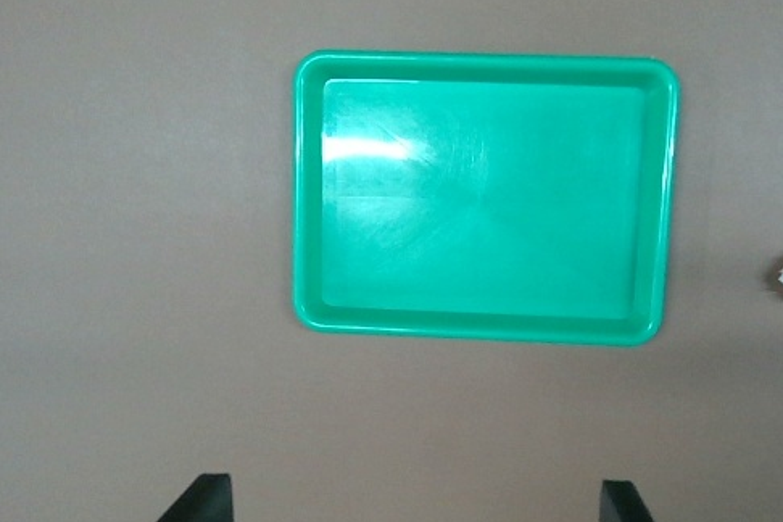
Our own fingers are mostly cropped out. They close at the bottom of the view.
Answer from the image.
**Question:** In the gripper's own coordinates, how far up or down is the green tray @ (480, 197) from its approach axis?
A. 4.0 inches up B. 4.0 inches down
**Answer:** A

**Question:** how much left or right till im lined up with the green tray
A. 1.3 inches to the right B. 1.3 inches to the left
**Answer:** A

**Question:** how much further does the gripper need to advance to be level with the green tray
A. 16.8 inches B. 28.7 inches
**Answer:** A

